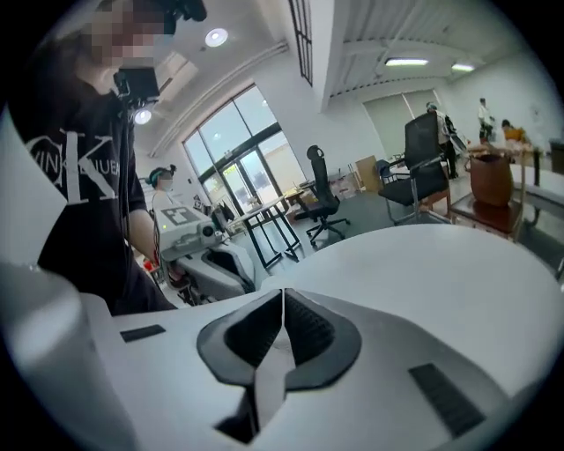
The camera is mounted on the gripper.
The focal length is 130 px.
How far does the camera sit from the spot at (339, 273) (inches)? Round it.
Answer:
9 in
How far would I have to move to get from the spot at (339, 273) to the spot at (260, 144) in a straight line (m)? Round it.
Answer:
4.62 m
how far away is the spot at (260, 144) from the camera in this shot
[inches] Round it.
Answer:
154 in
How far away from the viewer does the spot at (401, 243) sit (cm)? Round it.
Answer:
21 cm
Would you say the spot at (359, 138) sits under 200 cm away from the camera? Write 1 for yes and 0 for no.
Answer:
0
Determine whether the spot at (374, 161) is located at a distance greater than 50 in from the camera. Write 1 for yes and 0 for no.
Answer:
1
